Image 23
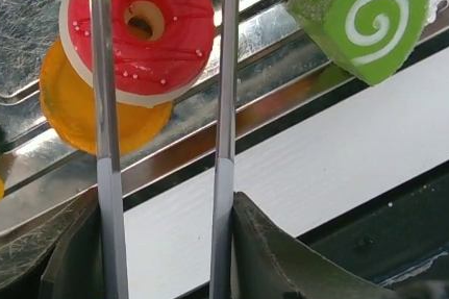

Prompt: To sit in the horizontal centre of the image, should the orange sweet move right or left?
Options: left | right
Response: right

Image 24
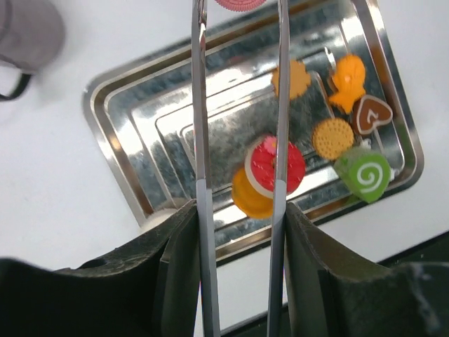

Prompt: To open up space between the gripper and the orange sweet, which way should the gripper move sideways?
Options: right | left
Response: left

